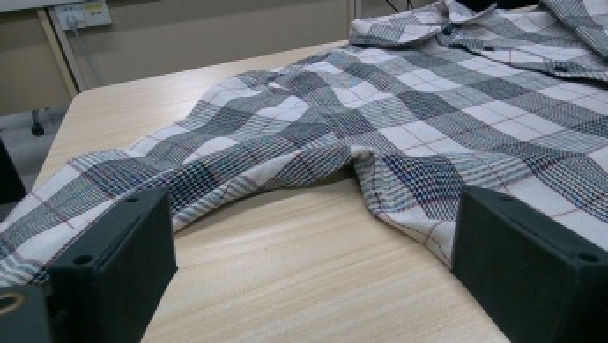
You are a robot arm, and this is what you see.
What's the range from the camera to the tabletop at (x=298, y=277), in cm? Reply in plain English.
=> From the viewpoint of this photo, the tabletop at (x=298, y=277) is 17.1 cm away.
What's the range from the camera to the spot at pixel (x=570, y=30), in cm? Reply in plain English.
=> From the viewpoint of this photo, the spot at pixel (x=570, y=30) is 43.8 cm away.
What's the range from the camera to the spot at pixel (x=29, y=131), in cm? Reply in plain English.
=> From the viewpoint of this photo, the spot at pixel (x=29, y=131) is 209.2 cm away.
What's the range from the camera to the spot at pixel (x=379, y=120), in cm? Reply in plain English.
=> From the viewpoint of this photo, the spot at pixel (x=379, y=120) is 28.6 cm away.
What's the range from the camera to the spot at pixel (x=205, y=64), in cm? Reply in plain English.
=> From the viewpoint of this photo, the spot at pixel (x=205, y=64) is 157.5 cm away.
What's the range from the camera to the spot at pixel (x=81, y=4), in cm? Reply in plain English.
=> From the viewpoint of this photo, the spot at pixel (x=81, y=4) is 131.2 cm away.
